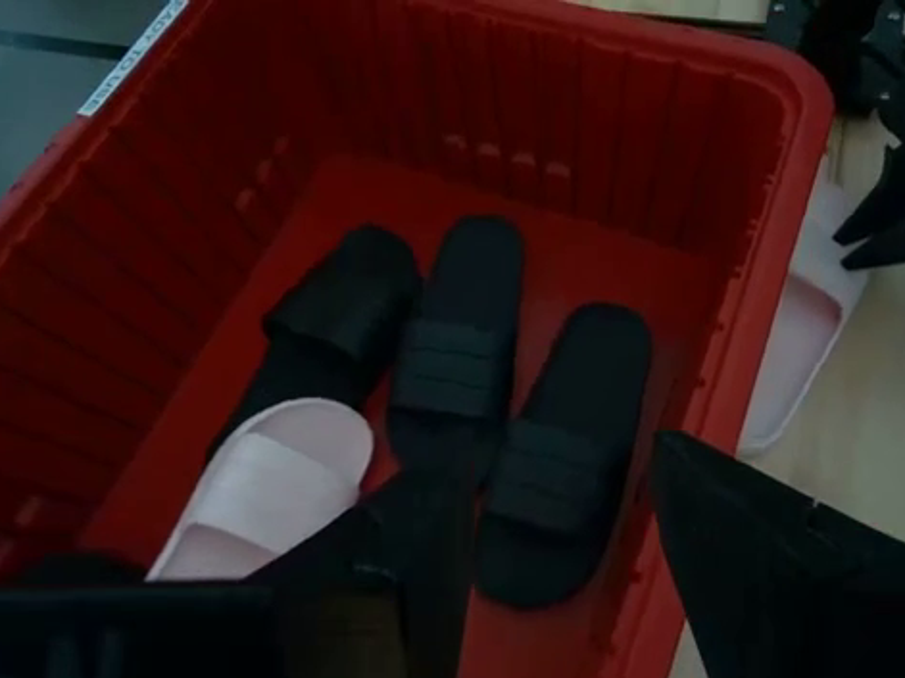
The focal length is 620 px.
If the photo were cut vertically halfway between the ribbed black slide located at (563, 463) and the pink slide located at (277, 488), would the ribbed black slide located at (563, 463) be on the right or left piece? Right.
Wiping the photo from its right edge toward its left edge, which gets reached sooner, the pink slide located at (277, 488) or the ribbed black slide located at (563, 463)? The ribbed black slide.
Hit the bin located at (306, 118) sideways toward the nearest side edge of the frame. Which way is that, right or left? Left.
